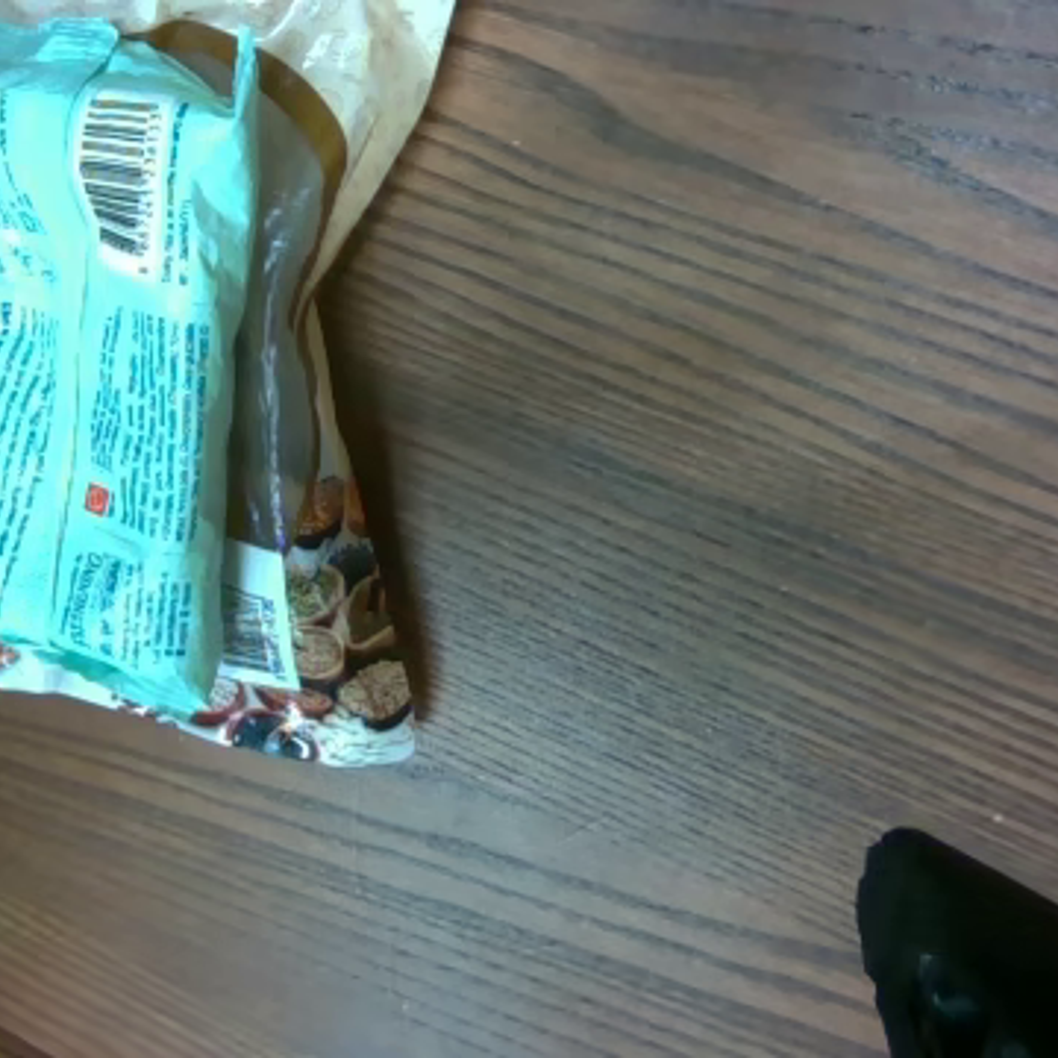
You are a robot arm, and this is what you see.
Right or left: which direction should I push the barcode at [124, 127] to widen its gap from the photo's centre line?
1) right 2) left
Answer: 2) left
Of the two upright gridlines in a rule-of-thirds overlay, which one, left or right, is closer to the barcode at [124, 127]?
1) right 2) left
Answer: 2) left
